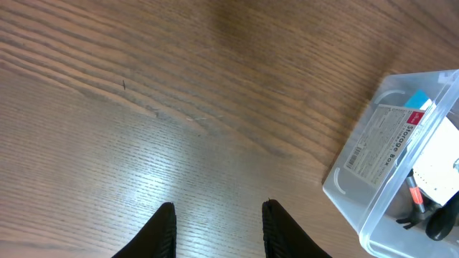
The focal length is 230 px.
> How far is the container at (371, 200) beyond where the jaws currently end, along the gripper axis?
Around 3.5 in
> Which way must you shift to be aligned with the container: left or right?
Right
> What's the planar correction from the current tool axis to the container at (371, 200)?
5.0 in to the right; 3.0 in down
